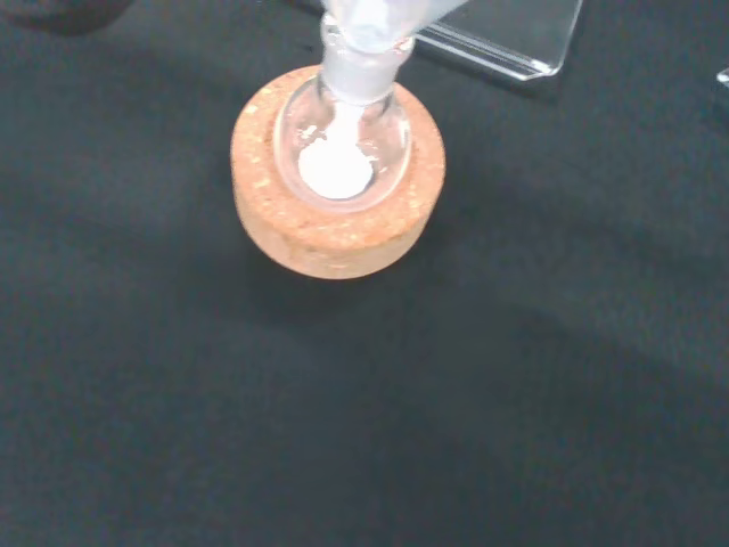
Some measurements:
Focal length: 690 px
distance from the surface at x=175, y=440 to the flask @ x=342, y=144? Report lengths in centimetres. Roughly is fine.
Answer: About 12 cm
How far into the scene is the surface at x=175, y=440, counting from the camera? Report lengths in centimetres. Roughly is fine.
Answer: About 24 cm
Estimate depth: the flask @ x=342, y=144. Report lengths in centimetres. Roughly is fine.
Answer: About 25 cm
